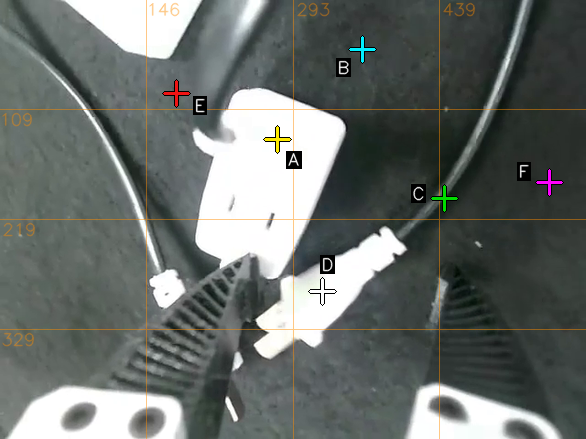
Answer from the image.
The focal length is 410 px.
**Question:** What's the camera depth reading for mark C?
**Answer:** Approx. 11.2cm

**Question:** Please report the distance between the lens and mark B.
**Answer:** Approx. 10.9cm

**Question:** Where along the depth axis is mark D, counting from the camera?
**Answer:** Approx. 12.4cm

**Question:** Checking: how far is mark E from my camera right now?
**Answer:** Approx. 13.0cm

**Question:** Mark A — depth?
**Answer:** Approx. 11.5cm

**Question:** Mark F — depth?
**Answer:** Approx. 10.3cm

